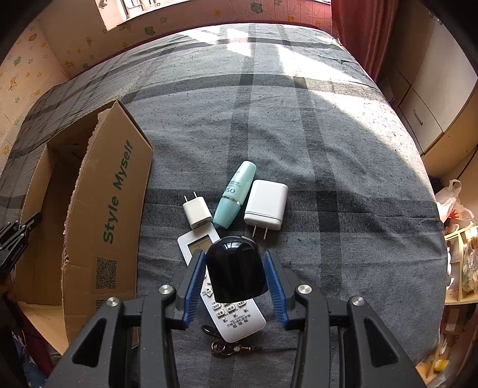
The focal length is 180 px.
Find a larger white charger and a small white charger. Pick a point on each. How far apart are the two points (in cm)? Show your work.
Larger white charger: at (264, 206), depth ≈ 19.9 cm
Small white charger: at (197, 213), depth ≈ 20.5 cm
Offset across the image ≈ 7.5 cm
Depth offset = 20.5 − 19.9 = 0.6 cm
Straight-line distance = √(offset across the image² + depth offset²) = √(7.5² + 0.6²) = 7.5 cm
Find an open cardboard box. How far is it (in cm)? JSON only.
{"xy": [119, 209], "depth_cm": 17.9}
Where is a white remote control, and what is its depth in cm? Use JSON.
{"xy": [239, 316], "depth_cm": 15.9}
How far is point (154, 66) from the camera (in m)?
0.42
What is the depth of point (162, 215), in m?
0.23
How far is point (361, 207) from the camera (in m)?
0.20
